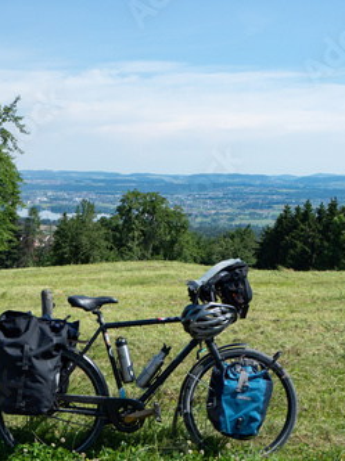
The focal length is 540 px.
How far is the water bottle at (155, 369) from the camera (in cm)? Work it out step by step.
Opposite edges: (168, 346), (139, 387)
Real span ≈ 44.0 cm
Span in pixels = √((168 - 139)² + (387 - 346)²) = 50 px
Distance from the camera = focal length · real span / span in pixels = 540 · 44.0 / 50 = 475.2 cm
